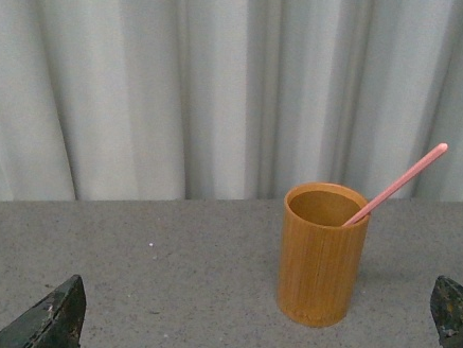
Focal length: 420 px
**Question:** Which side of the gripper, from the camera's view, would an incorrect description put the cup on, right or left?
**Answer:** left

**Question:** If the camera pans right, does the cup leave the frame earlier or later than whatever is at the centre right now?
**Answer:** later

